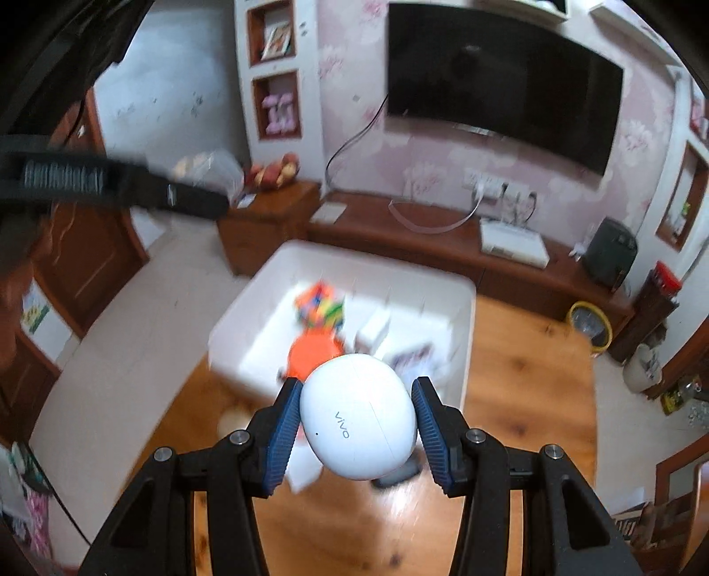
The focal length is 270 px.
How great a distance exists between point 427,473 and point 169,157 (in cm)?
257.0

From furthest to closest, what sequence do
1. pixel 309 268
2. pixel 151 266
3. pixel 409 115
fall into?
1. pixel 151 266
2. pixel 409 115
3. pixel 309 268

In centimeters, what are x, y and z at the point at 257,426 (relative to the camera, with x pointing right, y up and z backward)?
(-3.3, -3.8, -8.0)

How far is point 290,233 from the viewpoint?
1.179m

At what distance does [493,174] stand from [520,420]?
1186 millimetres

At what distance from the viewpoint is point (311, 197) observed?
1.249m

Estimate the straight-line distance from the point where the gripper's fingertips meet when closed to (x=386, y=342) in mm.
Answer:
286

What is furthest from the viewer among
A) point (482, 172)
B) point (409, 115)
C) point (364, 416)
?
point (482, 172)

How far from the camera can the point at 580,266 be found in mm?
1013

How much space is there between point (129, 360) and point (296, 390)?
1.626m

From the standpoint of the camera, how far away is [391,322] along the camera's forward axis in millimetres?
437

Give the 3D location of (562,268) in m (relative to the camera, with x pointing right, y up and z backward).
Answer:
(0.946, 0.205, -0.998)

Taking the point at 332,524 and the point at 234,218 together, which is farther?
the point at 234,218

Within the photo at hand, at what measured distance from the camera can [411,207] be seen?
4.234ft

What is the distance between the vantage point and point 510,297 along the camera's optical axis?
3.598 ft

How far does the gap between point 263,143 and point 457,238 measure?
1.131 meters

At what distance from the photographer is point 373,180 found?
1.342m

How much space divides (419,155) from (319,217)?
58.2 cm

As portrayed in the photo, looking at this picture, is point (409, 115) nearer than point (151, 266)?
Yes

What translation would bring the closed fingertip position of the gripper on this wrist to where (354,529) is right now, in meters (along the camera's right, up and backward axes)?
(-0.006, -0.210, -0.111)

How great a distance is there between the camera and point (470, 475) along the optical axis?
6.1cm

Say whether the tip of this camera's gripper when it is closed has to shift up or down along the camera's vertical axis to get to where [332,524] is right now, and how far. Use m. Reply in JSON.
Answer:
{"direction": "down", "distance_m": 0.205}

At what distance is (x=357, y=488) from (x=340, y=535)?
6.4 centimetres

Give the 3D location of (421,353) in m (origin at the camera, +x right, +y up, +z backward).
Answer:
(0.080, -0.052, -0.341)

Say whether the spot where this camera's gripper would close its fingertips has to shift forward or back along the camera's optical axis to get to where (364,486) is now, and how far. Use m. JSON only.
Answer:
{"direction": "forward", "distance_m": 0.147}

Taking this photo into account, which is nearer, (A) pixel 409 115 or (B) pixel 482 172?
(A) pixel 409 115

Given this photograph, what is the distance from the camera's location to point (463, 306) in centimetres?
39.3
